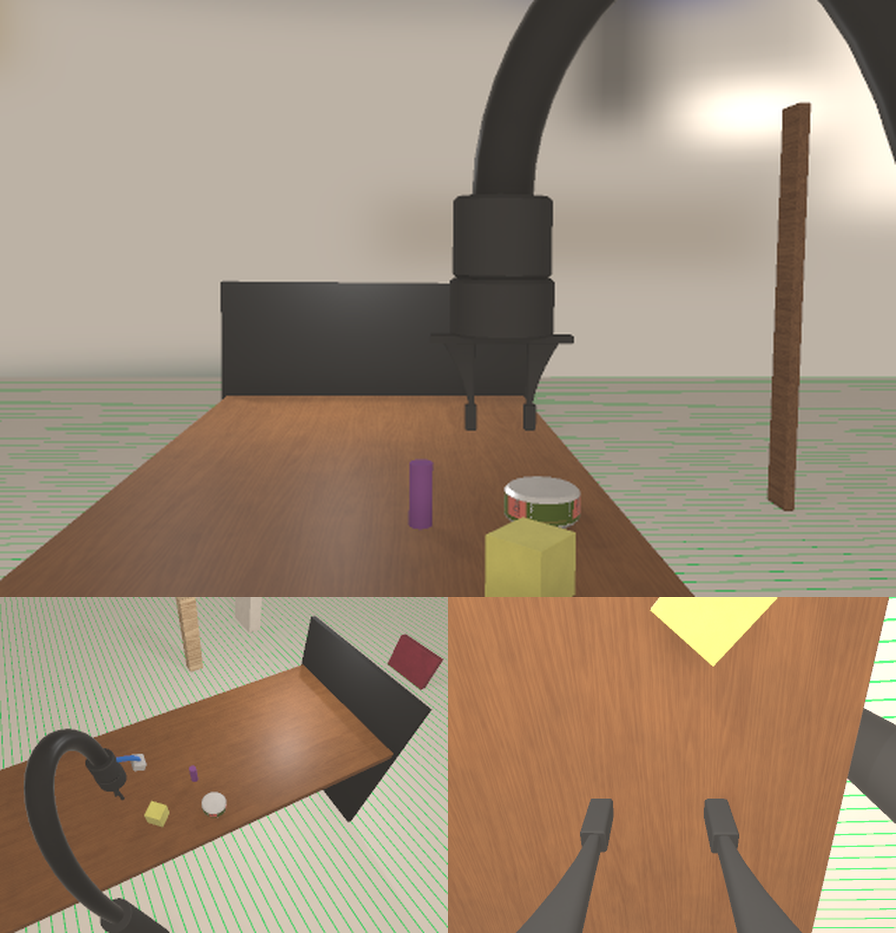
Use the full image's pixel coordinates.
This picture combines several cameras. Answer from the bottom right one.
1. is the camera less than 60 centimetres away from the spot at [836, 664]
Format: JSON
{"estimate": true}
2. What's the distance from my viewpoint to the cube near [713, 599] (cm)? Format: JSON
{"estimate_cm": 18.1}
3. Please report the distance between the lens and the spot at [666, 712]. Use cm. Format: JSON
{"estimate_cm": 27.6}
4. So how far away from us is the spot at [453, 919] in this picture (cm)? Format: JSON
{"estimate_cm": 40.9}
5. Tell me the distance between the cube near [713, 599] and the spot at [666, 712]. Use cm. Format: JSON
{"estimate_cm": 11.4}
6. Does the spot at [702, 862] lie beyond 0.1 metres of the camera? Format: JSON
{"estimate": true}
